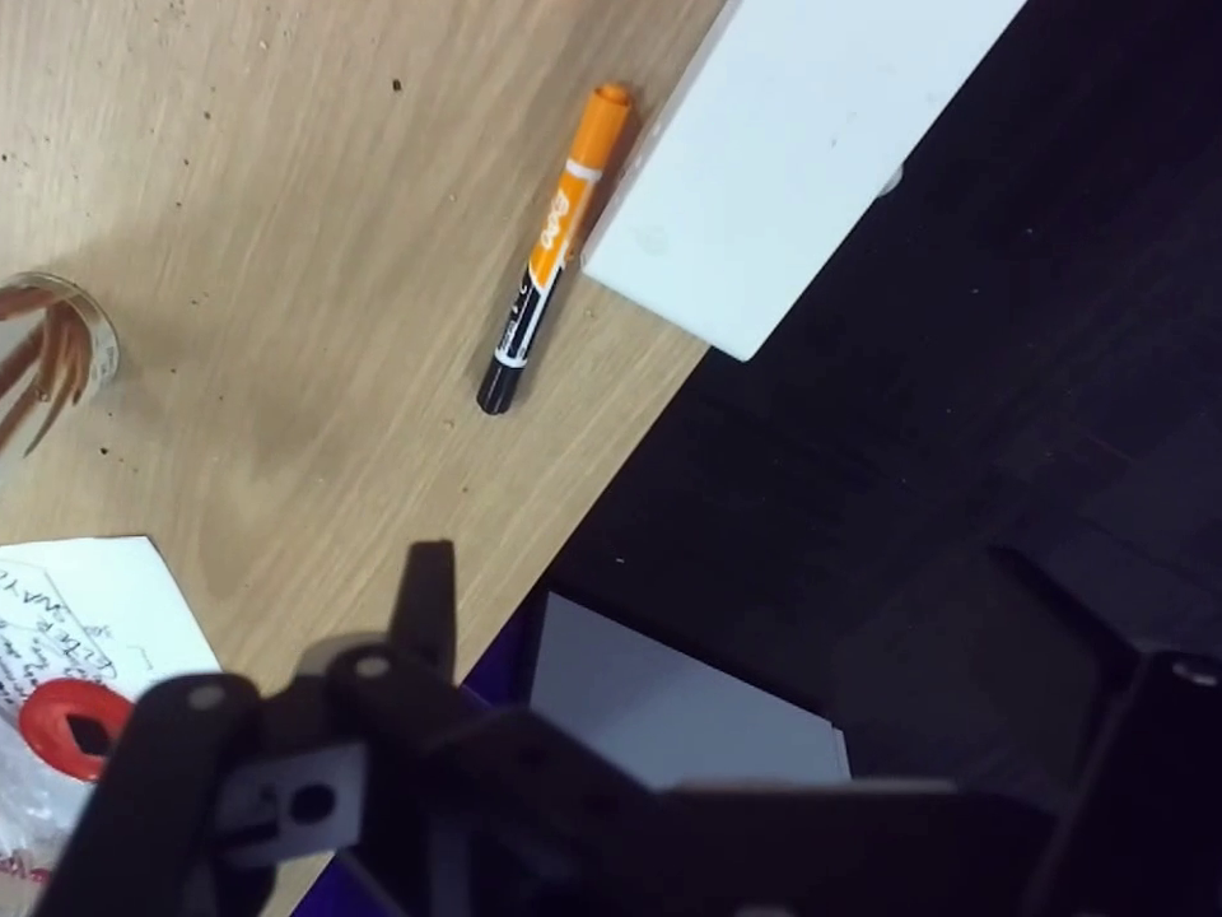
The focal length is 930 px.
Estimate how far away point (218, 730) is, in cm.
10.1
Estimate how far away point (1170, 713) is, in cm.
10.3
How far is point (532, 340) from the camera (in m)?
0.426
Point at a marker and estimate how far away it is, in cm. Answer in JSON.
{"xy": [611, 99], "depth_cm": 36.7}
